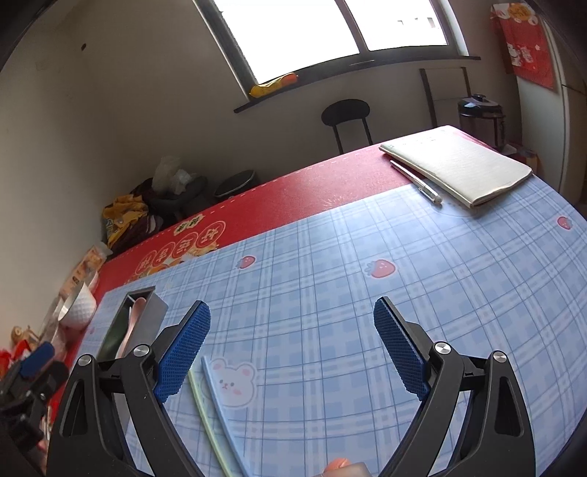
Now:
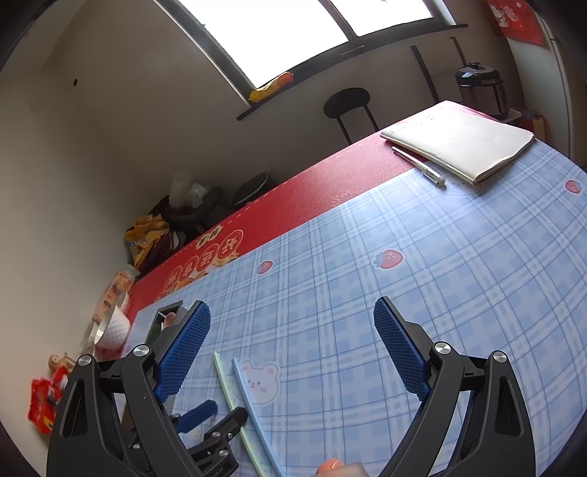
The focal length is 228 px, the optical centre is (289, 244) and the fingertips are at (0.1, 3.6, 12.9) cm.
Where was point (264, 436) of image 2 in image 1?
[234, 442]
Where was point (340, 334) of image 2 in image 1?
[325, 340]
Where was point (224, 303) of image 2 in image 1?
[199, 295]
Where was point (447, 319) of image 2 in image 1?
[438, 334]
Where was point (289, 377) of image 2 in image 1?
[267, 381]
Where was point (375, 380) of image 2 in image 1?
[362, 391]
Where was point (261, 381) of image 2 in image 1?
[234, 382]
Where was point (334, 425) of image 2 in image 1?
[316, 435]
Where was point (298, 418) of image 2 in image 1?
[276, 425]
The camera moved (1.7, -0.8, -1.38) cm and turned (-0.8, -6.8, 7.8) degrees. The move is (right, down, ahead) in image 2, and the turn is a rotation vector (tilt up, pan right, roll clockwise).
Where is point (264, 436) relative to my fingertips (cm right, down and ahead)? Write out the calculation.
Same point in image 1: (234, 442)
Lens distortion: large, but it mostly cancels out here
Without the rotation = (234, 442) rotated by (0.8, 6.8, -7.8) degrees = (289, 437)
Shift in x = 289 - 264 = 25 px
Pixels from centre = 289 - 289 = 0 px
Depth = (focal length · move right - pixels from centre · move ahead) / shift = (228 · 1.7 - 0 · (-1.38)) / 25 = (387.6 - 0) / 25 = 387.6 / 25 = 15.5 cm
Right of the camera ≈ -2.4 cm
Down from the camera ≈ 17.9 cm
From the fingertips = (right, down, depth) - fingertips = (-2.4, 17.9, 15.5) - (0.1, 3.6, 12.9) = (-2.5, 14.3, 2.6) cm
Between the fingers? no
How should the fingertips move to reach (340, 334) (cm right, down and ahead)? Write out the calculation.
Same point in image 1: (325, 340)
Lens distortion: small
Without the rotation = (325, 340) rotated by (0.8, 6.8, -7.8) degrees = (366, 331)
Shift in x = 366 - 340 = 26 px
Pixels from centre = 366 - 289 = 77 px
Depth = (focal length · move right - pixels from centre · move ahead) / shift = (228 · 1.7 - 77 · (-1.38)) / 26 = (387.6 - (-106.26)) / 26 = 493.86 / 26 = 19.0 cm
Right of the camera ≈ 4.6 cm
Down from the camera ≈ 8.1 cm
From the fingertips = (right, down, depth) - fingertips = (4.6, 8.1, 19.0) - (0.1, 3.6, 12.9) = (4.5, 4.5, 6.1) cm
Between the fingers? no
